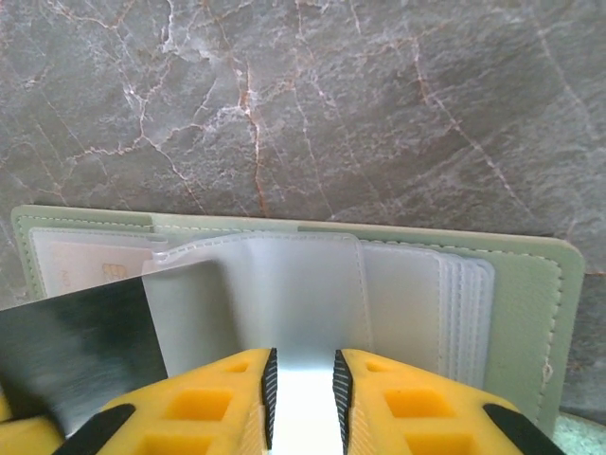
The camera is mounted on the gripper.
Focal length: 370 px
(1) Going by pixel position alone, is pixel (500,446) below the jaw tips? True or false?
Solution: true
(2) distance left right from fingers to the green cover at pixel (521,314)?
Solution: right by 46 mm
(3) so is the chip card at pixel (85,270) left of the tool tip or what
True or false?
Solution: true
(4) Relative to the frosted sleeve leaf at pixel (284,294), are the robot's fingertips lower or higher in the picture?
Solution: lower
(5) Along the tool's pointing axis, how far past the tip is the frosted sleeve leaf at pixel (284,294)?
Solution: approx. 7 mm
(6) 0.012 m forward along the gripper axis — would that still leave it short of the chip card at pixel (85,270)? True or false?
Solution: true
